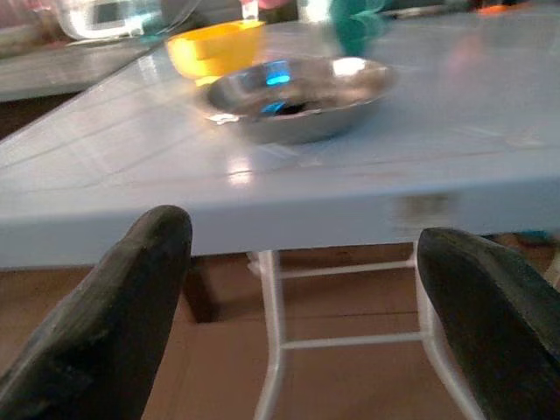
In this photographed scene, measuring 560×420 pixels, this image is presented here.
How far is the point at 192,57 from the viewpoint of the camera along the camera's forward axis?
38.8cm

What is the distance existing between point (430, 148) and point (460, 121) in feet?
0.174

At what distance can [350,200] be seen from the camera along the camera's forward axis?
218 millimetres

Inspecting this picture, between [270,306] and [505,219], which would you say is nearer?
[505,219]

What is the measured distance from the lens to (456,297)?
8.2cm

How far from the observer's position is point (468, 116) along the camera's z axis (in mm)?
282

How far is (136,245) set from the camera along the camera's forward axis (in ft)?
0.243

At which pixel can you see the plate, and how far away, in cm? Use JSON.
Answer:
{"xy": [297, 96], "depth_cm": 33.3}

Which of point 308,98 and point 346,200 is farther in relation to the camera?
point 308,98

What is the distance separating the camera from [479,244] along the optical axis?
80mm

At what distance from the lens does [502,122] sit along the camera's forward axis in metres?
0.269

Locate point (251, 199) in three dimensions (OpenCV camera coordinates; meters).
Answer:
(-0.020, -0.005, 0.226)

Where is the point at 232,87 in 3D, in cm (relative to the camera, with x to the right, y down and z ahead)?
(-4.9, -11.5, 34.0)

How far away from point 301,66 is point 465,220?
0.733 feet

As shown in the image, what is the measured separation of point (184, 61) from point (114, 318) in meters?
0.406

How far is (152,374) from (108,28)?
3.495 feet

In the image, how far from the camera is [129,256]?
0.070 meters

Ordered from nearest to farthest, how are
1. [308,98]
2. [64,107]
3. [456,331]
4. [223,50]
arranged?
[456,331] < [308,98] < [223,50] < [64,107]
